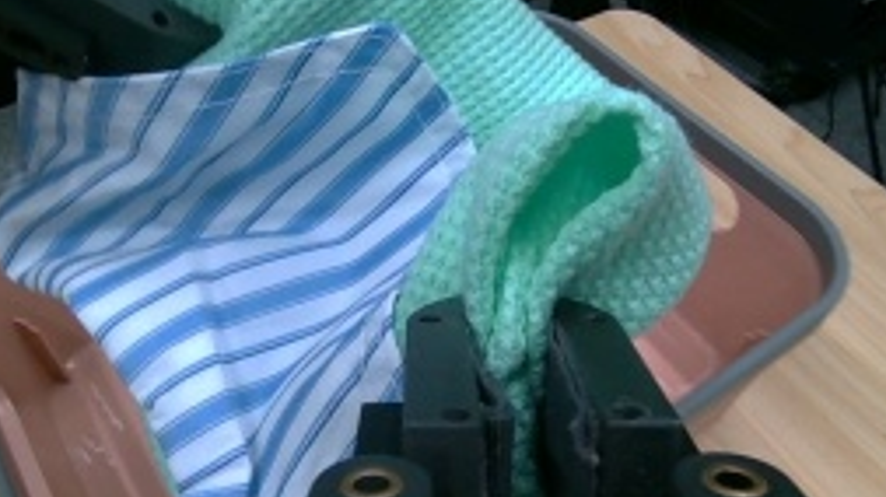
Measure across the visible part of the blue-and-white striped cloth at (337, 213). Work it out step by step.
Physical size ≈ 6.4 cm
Opposite edges: (104, 344), (468, 141)
Size in pixels = √((468 − 104)² + (344 − 141)²) = 417 px
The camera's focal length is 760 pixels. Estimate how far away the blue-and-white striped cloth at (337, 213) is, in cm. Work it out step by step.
Depth = focal length × physical size / size in pixels = 760 × 6.4 / 417 = 11.7 cm
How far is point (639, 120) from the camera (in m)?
0.093
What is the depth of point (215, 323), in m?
0.117
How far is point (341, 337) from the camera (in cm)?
11.5
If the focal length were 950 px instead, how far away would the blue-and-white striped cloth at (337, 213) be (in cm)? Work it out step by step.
Depth = focal length × physical size / size in pixels = 950 × 6.4 / 417 = 14.6 cm
